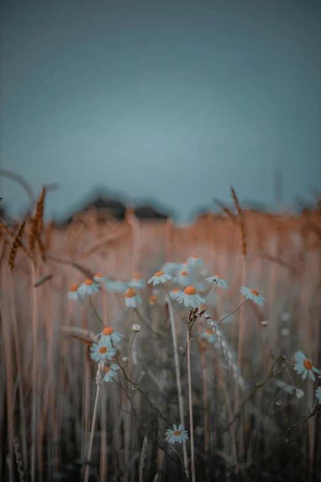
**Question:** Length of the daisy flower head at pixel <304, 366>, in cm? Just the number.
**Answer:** 3.7

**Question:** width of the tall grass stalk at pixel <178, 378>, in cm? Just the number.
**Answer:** 0.4

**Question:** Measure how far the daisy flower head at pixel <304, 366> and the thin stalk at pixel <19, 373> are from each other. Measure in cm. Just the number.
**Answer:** 39.3

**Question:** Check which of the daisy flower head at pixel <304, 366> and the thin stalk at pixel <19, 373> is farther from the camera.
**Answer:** thin stalk

